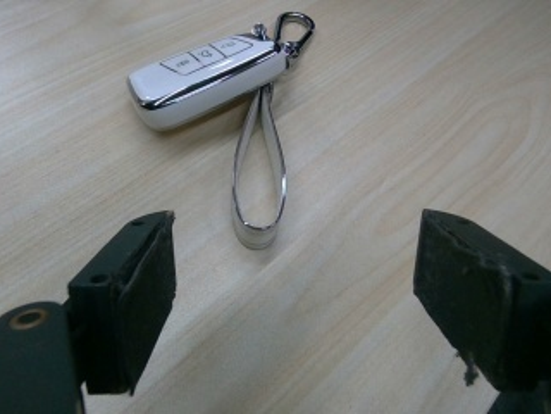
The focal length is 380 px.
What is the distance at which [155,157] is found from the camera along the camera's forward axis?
16.0 centimetres

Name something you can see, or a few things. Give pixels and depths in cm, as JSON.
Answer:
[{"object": "white key fob", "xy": [204, 73], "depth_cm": 15.4}]

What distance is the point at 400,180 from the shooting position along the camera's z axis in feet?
0.551

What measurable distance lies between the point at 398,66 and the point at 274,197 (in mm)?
112

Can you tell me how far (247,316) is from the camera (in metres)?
0.131

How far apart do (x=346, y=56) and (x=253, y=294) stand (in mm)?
144

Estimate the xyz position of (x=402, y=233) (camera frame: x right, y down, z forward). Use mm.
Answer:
(52, 11, 154)

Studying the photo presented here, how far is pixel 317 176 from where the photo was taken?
16.5 cm

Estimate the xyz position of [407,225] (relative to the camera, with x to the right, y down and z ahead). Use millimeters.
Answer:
(55, 7, 157)

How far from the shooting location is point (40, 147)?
157mm

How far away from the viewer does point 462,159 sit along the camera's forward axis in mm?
178

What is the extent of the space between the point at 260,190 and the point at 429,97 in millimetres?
108

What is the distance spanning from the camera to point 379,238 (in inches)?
5.99

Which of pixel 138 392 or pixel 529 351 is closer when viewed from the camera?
pixel 529 351

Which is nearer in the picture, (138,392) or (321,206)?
(138,392)

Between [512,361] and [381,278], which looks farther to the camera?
[381,278]

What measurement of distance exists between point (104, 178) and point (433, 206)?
0.140m

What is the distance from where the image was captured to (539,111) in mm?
200
